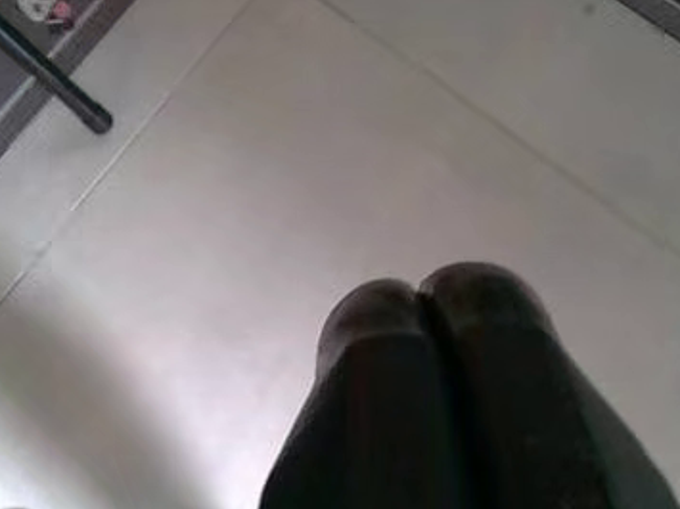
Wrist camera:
What's the distance between pixel (345, 132) and the tiled floor at (317, 152)? Use a full sentence.
The estimated distance from the tiled floor at (317, 152) to pixel (345, 132) is 1.2 in.

how far away is pixel (66, 253) from the camera in this shot
Use a full sentence.
The camera is separated from pixel (66, 253) by 27.0 in.

Between pixel (282, 177) and pixel (619, 69), what's the distance? Use a full sentence.
Measured point to point, pixel (282, 177) and pixel (619, 69) are 12.2 in apart.

the depth at the tiled floor at (317, 152)? Use a full sentence.
Looking through the camera, the tiled floor at (317, 152) is about 27.3 in away.

Would pixel (282, 177) be more than 20 in from the camera in this shot?
Yes

Estimate the distance from the camera to pixel (619, 69). Use a full sentence.
Relative to the camera, pixel (619, 69) sits at a depth of 27.4 in.

From this vantage point, how far off is pixel (326, 2)? Use a full sentence.
From the viewpoint of this photo, pixel (326, 2) is 28.4 in away.

